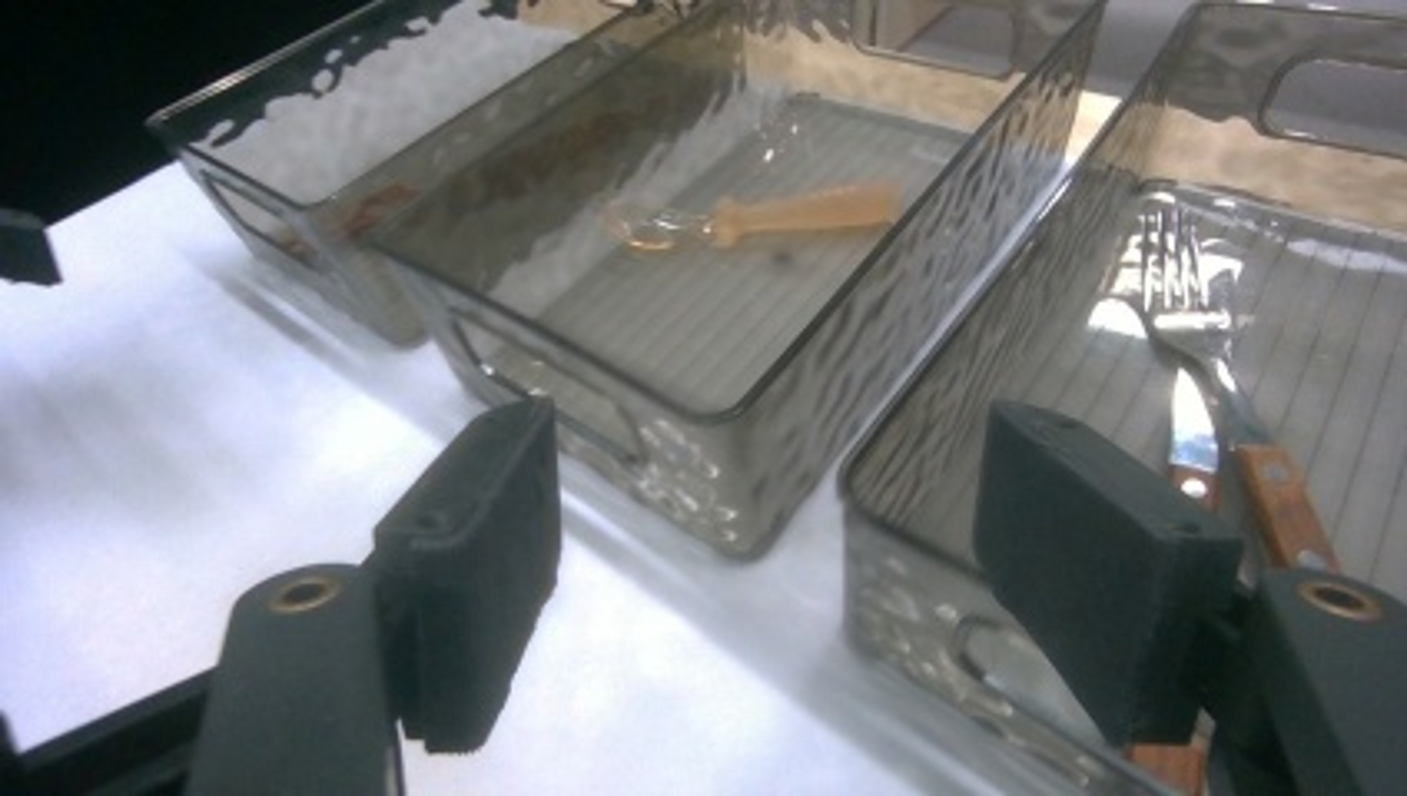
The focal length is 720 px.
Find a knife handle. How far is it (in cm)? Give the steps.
Pixel: (1292, 532)
Opposite edges: (1259, 520), (1308, 500)
Size in pixels = sqrt((1308 - 1259)^2 + (520 - 500)^2) = 53 px
Real size ≈ 1.5 cm
Depth = focal length * real size / size in pixels = 720 * 1.5 / 53 = 20.4 cm
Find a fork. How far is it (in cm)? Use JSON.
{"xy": [1186, 313], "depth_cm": 26.6}
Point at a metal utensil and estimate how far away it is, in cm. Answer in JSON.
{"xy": [857, 207], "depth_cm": 31.7}
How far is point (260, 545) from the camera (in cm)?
26.0
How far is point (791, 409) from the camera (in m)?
0.196
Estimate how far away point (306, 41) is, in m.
0.368
